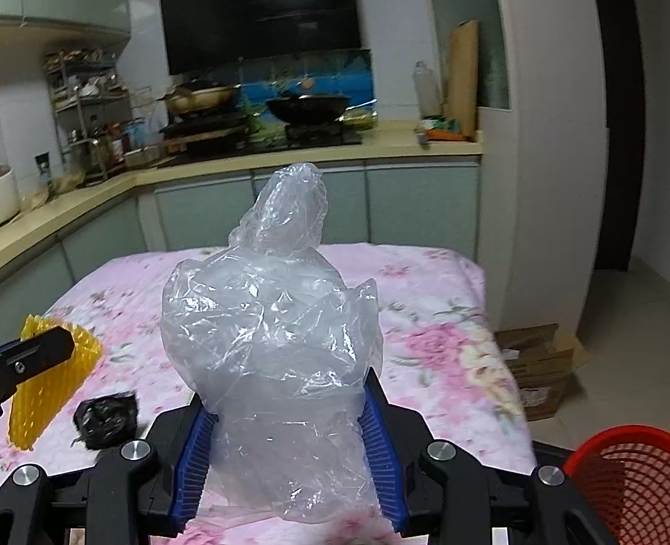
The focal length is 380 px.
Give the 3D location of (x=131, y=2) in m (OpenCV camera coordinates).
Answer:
(-0.928, -1.337, 1.294)

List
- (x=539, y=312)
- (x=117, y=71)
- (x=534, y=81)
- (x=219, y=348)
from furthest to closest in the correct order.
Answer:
(x=117, y=71)
(x=539, y=312)
(x=534, y=81)
(x=219, y=348)

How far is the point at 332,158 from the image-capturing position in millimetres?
1151

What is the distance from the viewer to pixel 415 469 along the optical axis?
0.071 meters

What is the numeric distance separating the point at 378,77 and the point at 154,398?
1.583 metres

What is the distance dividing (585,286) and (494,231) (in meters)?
0.360

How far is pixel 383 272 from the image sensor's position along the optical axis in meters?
0.543

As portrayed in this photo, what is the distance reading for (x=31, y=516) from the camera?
0.134ft

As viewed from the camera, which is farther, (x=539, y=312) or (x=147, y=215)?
(x=147, y=215)

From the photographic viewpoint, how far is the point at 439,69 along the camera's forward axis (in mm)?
1472

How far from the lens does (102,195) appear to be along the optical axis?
97.4 cm

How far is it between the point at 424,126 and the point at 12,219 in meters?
1.591

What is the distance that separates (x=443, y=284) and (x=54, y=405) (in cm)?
46.7

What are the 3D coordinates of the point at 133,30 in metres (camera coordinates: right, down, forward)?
(-0.919, -1.189, 1.361)

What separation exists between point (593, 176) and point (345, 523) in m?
1.073

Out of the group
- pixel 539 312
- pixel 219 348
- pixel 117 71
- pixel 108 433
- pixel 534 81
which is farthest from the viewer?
pixel 117 71

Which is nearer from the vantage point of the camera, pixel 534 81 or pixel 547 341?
pixel 534 81

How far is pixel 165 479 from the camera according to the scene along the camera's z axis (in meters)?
0.063

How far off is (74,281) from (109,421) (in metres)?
0.790

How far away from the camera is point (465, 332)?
399 mm

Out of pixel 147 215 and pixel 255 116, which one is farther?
pixel 255 116

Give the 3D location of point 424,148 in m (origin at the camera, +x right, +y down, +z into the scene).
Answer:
(0.285, -0.382, 1.118)

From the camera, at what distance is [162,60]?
1.438m
